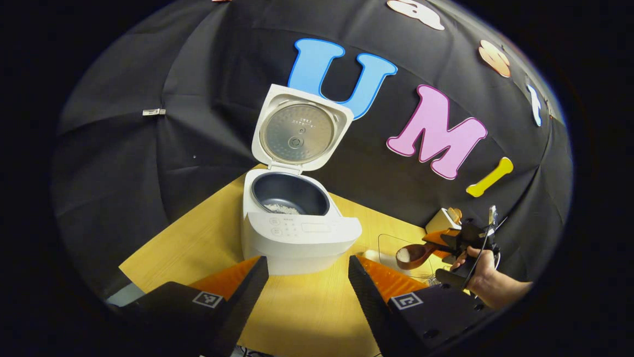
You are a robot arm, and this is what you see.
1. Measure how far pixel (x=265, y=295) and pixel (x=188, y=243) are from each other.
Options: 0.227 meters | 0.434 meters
0.227 meters
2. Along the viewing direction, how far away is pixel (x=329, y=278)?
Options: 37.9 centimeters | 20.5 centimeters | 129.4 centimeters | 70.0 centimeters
37.9 centimeters
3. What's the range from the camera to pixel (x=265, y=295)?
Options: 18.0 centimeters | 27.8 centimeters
27.8 centimeters
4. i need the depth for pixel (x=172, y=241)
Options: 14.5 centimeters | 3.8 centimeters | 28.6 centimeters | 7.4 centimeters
28.6 centimeters
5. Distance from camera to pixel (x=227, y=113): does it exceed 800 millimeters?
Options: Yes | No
No
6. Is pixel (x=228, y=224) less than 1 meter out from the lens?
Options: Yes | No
Yes
